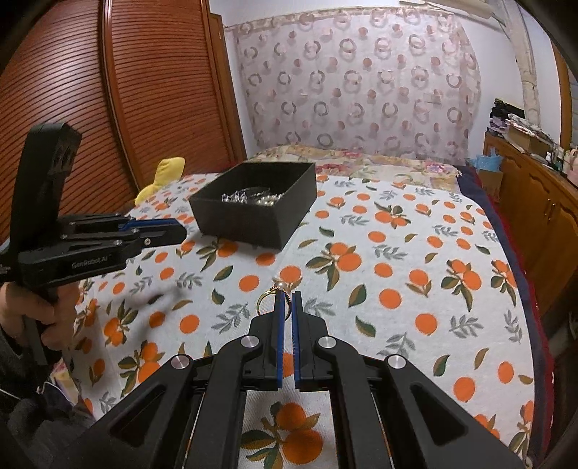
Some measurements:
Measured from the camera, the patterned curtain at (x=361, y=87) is 1.54 m away.
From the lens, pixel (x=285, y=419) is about 0.11 m away.
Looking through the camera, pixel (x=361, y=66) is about 1.41 m away.
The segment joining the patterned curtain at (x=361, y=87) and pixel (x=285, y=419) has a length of 2.18 m.
